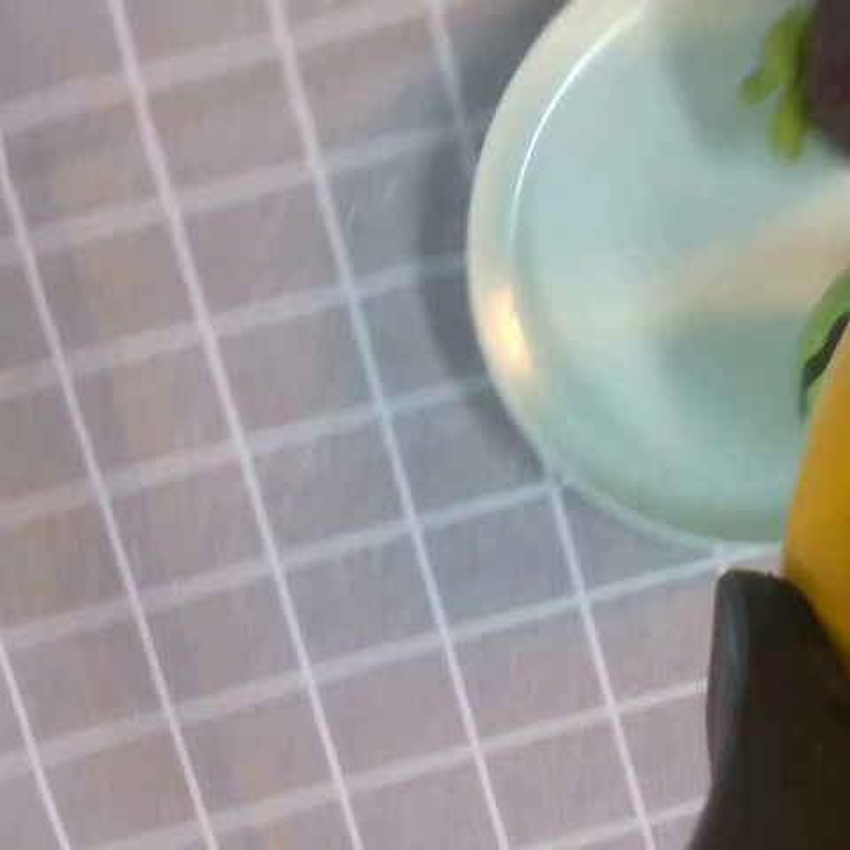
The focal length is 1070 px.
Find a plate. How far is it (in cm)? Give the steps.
Location: (650, 257)
Opposite edges: (479, 165), (810, 306)
Span in pixels = sqrt((810 - 479)**2 + (306 - 165)**2) = 360 px
Real span ~ 11.4 cm
Depth = focal length * real span / span in pixels = 1070 * 11.4 / 360 = 33.9 cm
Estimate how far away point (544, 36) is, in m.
0.337
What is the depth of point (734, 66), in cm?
33.6
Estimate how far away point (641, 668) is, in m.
0.367
